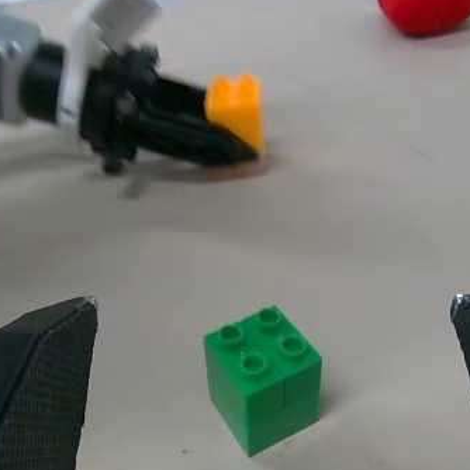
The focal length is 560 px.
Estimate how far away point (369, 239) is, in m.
0.288
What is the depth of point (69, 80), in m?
0.305
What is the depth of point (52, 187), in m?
0.342
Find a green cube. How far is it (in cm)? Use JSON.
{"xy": [265, 367], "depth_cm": 18.2}
